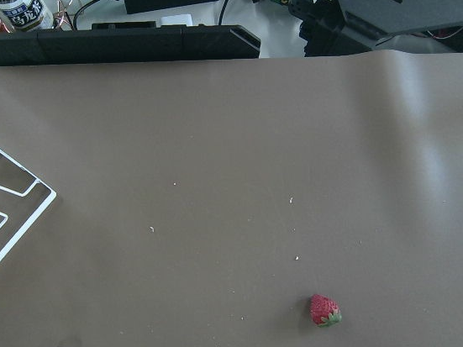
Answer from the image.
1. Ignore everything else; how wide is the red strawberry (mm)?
I'd put it at 30 mm.
